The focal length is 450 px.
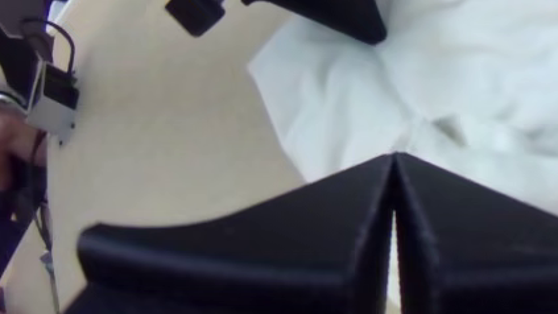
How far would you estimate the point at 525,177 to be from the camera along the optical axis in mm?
168

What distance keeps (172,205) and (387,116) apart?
8.17 inches

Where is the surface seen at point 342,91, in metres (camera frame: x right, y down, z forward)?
(0.034, -0.035, 0.243)

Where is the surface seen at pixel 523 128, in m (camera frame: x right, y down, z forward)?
(0.106, -0.009, 0.178)

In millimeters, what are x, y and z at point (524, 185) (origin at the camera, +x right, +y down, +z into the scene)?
(98, 15, 166)

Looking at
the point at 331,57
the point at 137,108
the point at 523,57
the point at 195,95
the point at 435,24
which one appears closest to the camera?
the point at 523,57

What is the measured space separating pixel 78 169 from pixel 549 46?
0.502 meters

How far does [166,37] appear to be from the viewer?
440 millimetres

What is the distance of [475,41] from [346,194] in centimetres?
14.4

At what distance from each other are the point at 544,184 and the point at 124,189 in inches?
14.33

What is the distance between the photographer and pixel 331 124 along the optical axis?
24.1cm

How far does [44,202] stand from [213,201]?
14.80 inches

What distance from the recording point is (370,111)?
23.0 centimetres

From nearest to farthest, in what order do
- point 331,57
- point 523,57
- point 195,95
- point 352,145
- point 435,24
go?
point 523,57 → point 435,24 → point 352,145 → point 331,57 → point 195,95

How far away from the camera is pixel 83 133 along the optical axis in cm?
52.5

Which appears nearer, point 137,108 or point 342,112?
point 342,112

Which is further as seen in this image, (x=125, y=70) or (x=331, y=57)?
(x=125, y=70)

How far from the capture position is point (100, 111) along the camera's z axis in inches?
19.79

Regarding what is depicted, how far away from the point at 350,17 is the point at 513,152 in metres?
0.114

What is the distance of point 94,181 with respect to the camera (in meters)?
0.472

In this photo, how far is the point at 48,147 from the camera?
615mm

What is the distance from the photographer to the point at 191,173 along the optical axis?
352mm
